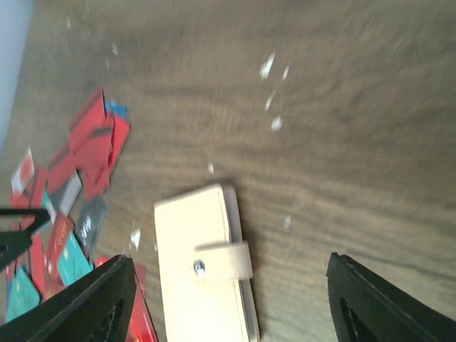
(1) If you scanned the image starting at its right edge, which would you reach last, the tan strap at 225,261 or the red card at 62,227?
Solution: the red card
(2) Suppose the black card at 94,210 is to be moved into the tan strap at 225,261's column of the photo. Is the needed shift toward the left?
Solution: no
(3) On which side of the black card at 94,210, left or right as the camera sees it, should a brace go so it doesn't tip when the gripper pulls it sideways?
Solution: right
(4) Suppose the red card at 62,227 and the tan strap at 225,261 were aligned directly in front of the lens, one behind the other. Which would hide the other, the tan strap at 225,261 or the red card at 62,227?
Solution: the tan strap
